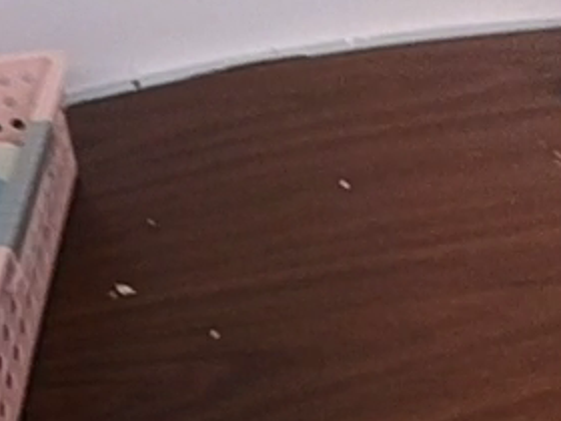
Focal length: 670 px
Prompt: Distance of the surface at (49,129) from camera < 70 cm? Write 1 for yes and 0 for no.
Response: 1

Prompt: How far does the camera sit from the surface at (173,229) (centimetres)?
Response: Depth: 36.5 cm.

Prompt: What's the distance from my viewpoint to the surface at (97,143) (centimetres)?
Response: 41.9 cm.

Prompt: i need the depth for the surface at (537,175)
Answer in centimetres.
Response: It's 39.4 cm away.

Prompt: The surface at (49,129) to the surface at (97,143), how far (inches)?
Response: Looks like 4.7 in.

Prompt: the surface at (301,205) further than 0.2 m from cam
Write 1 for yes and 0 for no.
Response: 1

